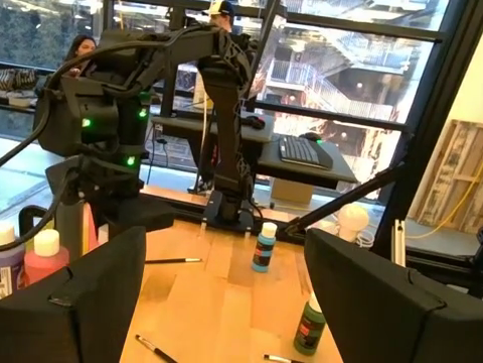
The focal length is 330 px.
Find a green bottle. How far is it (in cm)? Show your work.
Position in the image: (310, 328)
Edge pixels: (300, 320), (323, 328)
Span in the image = √((323 - 300)² + (328 - 320)²) = 24 px
Actual span ≈ 3.3 cm
Distance from the camera = focal length × actual span / span in the image = 330 × 3.3 / 24 = 45.4 cm
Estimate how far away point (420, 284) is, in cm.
6.7
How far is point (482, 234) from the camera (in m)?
0.737
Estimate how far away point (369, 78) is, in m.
3.190
